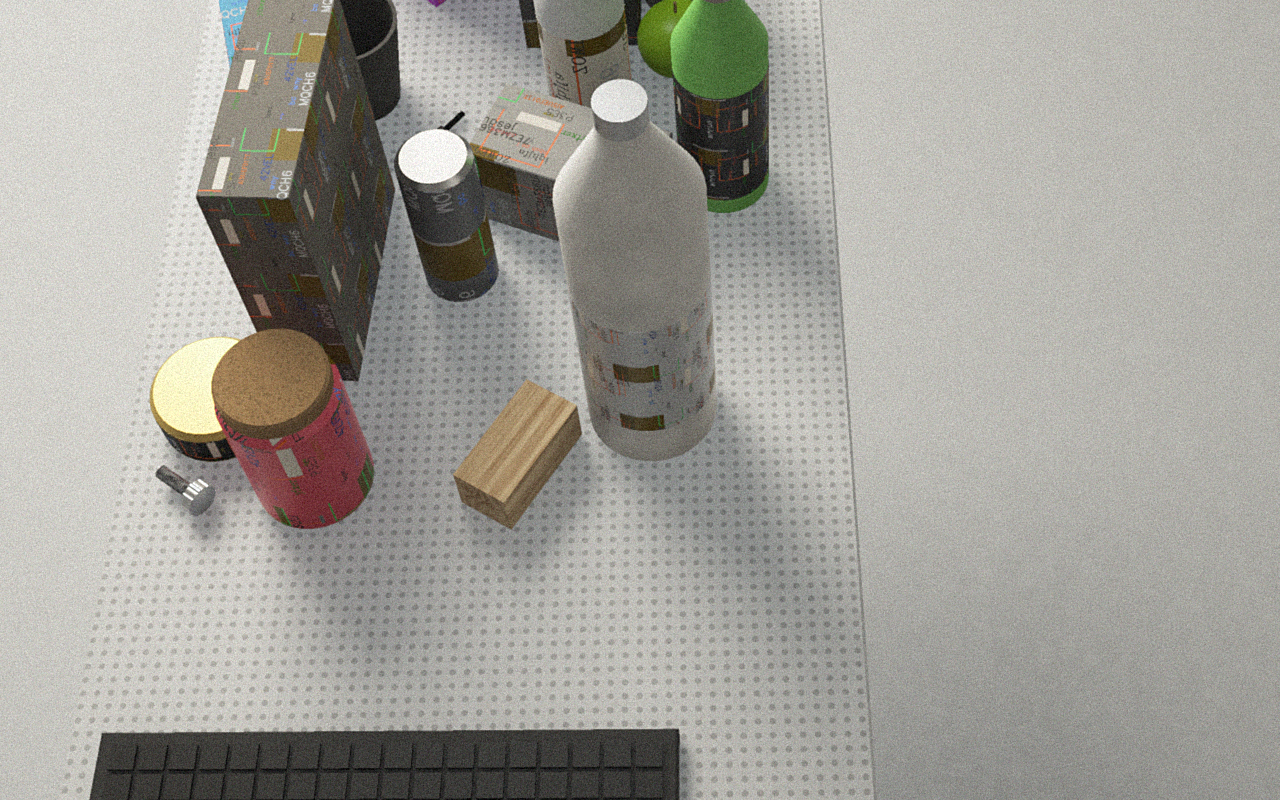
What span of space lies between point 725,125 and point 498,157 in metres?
0.161

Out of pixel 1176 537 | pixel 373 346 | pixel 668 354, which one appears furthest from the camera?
pixel 1176 537

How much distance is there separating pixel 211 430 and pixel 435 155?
23.7cm

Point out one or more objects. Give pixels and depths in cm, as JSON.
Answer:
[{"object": "bolt", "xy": [191, 493], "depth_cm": 113.7}, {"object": "box", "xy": [299, 178], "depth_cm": 104.8}]

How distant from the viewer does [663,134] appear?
0.952 metres

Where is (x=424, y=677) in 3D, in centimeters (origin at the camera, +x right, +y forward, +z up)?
(-13.6, 108.3, -17.5)

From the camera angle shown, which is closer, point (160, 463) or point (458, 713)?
point (458, 713)

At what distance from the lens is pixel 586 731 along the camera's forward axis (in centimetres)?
104.3

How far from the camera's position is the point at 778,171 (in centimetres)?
127.9

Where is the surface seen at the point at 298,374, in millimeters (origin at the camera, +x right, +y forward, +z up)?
(-209, 1052, 16)

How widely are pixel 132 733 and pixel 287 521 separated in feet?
0.545

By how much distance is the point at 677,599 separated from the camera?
1100mm

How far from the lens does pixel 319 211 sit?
3.588 feet

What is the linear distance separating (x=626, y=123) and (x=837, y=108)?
4.671 feet

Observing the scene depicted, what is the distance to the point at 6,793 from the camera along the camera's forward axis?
6.082 ft

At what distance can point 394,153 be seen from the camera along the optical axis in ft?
4.303

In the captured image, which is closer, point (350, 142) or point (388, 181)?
point (350, 142)

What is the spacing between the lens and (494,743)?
103.9 cm
